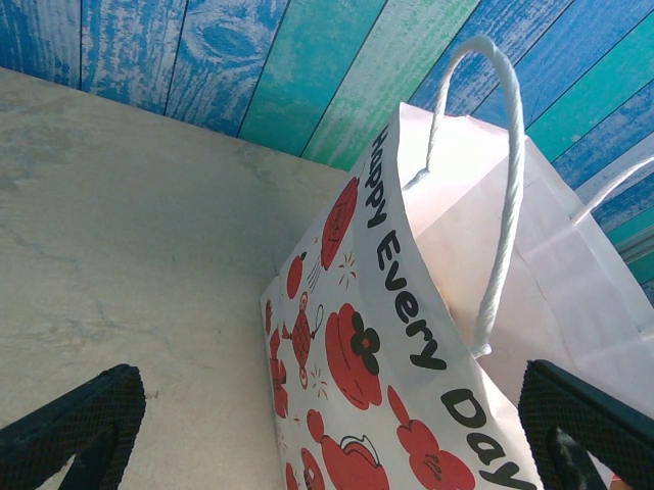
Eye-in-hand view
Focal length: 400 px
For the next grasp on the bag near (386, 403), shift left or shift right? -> Right.
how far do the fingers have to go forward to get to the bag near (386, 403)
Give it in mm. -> 66 millimeters.
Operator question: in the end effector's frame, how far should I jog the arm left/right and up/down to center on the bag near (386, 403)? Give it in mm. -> Right 27 millimeters, then down 82 millimeters.
